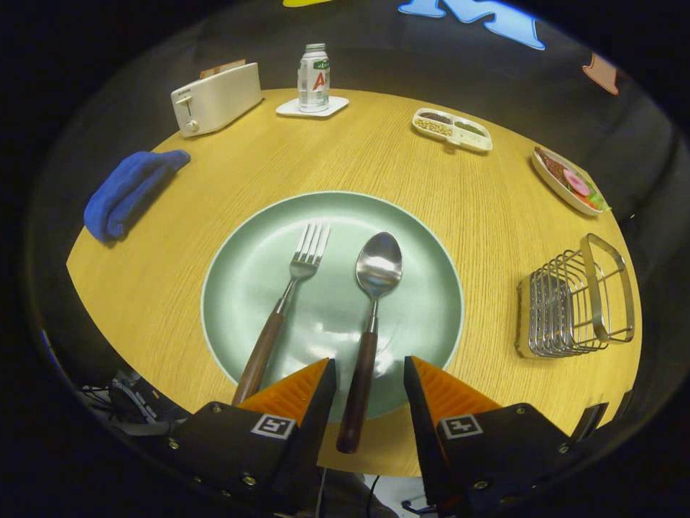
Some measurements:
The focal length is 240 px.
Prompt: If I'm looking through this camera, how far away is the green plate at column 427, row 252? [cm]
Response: 20.1 cm

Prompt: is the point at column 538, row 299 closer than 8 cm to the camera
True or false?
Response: false

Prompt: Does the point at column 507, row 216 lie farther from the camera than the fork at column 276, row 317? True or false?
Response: true

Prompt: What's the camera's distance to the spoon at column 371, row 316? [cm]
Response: 17.3 cm

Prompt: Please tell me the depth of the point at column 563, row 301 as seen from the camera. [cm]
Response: 14.1 cm

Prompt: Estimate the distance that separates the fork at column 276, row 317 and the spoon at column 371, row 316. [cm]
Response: 7.1 cm

